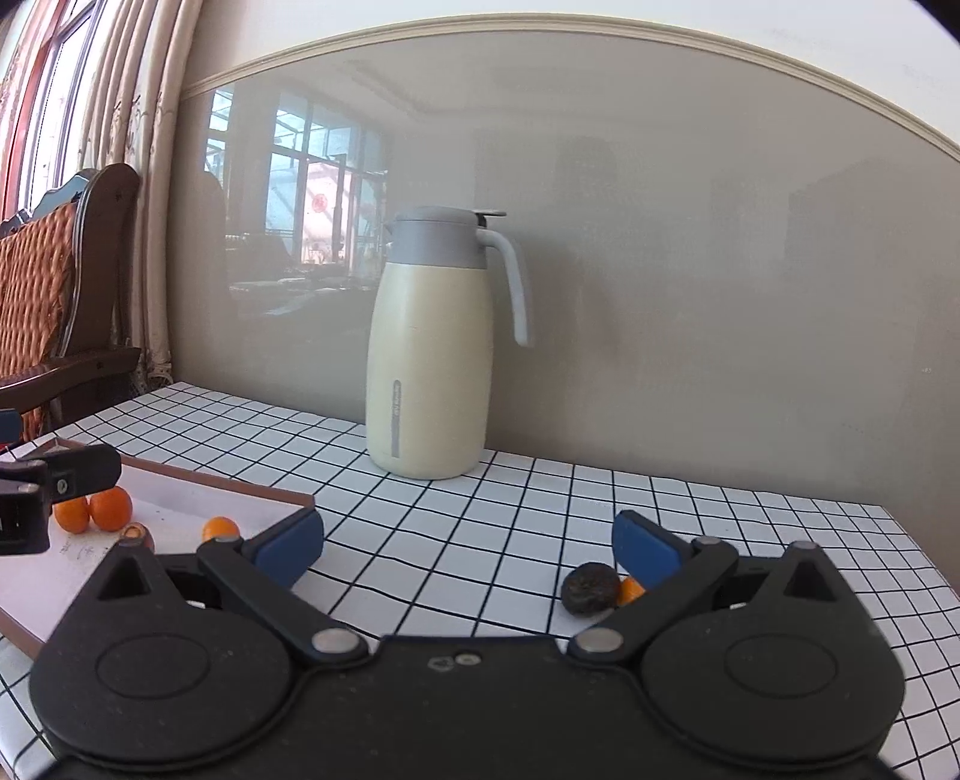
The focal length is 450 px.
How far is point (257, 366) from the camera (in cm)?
66.4
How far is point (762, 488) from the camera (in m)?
0.493
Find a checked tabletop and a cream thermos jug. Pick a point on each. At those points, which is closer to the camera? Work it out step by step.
Checked tabletop: at (540, 480), depth ≈ 48.3 cm
Cream thermos jug: at (429, 372), depth ≈ 42.7 cm
Comparison: 42.7 < 48.3
Closer to the camera: cream thermos jug
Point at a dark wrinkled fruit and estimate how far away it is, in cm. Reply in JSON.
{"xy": [590, 588], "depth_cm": 27.9}
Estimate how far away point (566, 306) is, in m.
0.511
